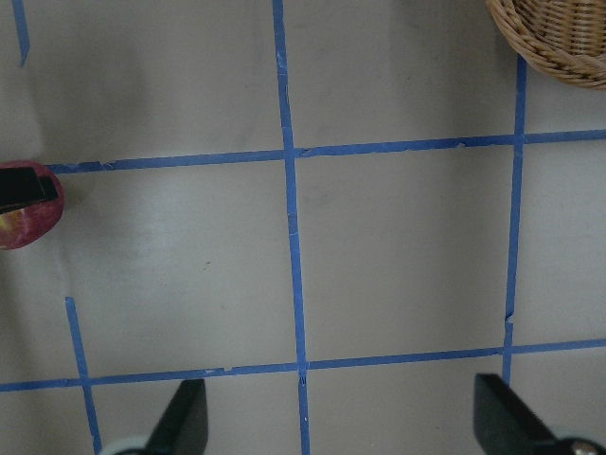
distance from camera to point (199, 370) - 20 inches
3D distance between point (199, 370) and point (83, 51) - 14 inches
camera range to point (83, 51) - 16 inches
